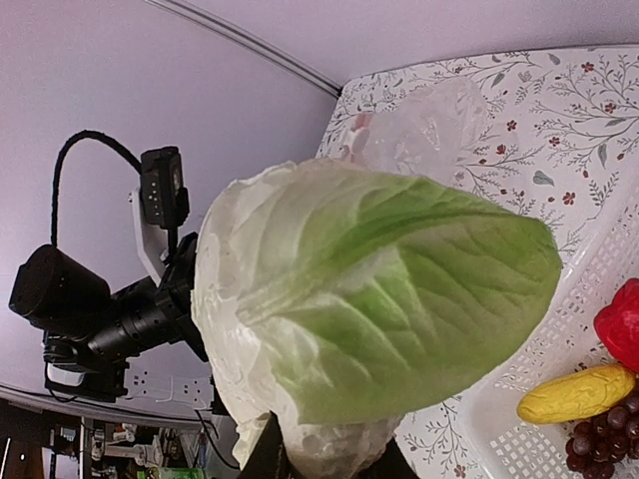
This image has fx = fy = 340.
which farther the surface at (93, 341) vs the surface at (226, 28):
surface at (226, 28)
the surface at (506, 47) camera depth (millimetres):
437
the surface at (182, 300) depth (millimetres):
208
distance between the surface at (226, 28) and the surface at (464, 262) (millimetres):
842
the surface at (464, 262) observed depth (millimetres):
64
